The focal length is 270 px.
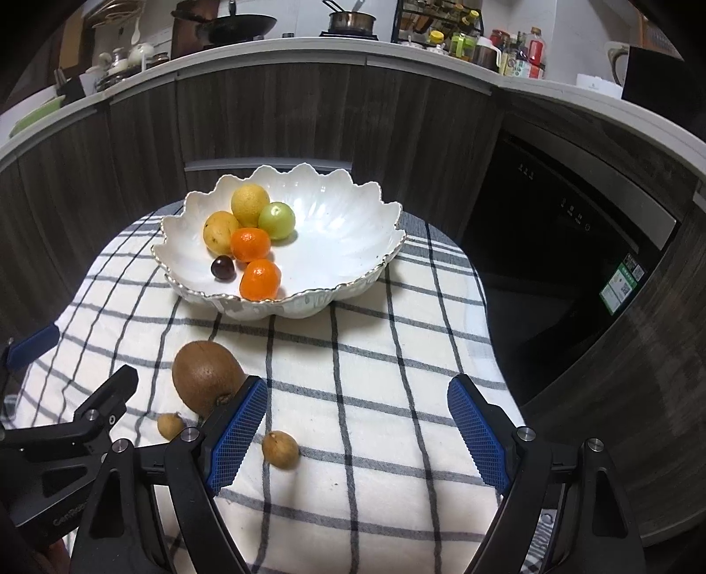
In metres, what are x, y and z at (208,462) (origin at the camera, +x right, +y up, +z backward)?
(-0.044, -0.047, -0.061)

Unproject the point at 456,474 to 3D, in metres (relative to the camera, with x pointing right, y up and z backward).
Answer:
(0.078, -0.134, -0.173)

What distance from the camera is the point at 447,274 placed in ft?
1.12

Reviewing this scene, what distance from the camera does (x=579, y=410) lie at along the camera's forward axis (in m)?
0.30

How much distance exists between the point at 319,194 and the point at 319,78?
48.1cm

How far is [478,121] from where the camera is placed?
0.60 m

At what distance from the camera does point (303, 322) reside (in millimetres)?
264

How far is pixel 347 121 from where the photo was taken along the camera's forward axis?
2.106ft

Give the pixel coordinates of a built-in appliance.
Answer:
[573,247]

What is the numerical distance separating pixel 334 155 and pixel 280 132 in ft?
0.59

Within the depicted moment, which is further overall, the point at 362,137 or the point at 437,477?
the point at 362,137

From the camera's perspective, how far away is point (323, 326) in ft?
0.87

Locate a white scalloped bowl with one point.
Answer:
[353, 282]

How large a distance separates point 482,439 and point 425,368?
0.544 ft

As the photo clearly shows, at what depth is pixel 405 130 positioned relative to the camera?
653mm

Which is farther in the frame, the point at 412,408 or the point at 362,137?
the point at 362,137

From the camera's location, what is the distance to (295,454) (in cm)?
16.4

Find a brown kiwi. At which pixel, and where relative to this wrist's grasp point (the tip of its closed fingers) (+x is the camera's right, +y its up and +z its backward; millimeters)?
[204,375], offset (-106, -13, -33)

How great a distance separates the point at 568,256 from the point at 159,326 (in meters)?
0.61

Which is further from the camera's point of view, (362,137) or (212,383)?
(362,137)
